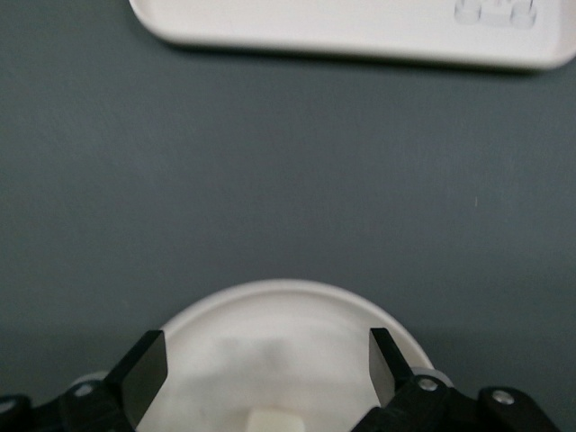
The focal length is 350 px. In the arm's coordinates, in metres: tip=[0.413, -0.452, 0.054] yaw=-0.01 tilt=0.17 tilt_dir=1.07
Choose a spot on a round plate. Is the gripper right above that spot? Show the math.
Round plate: pixel (274, 344)
Where the gripper would land: (267, 325)
Offset right in the picture: about 0.004 m
Offset up in the picture: about -0.013 m
Picture right, in the arm's axes = (cos(yaw), sin(yaw)) = (cos(-0.01), sin(-0.01)) = (1.000, -0.010)
Picture up, in the arm's axes = (-sin(yaw), cos(yaw)) = (0.010, 1.000)
Move = offset right * picture right + offset up * picture up = 0.004 * (1.000, -0.010) + (-0.013) * (0.010, 1.000) = (0.004, -0.013) m
New position = tip + move = (0.413, -0.452) + (0.004, -0.013) = (0.417, -0.465) m
Distance to move = sqrt(0.004^2 + (-0.013)^2) = 0.014 m
Lined up (within 0.02 m)? 0.014 < 0.02, so yes
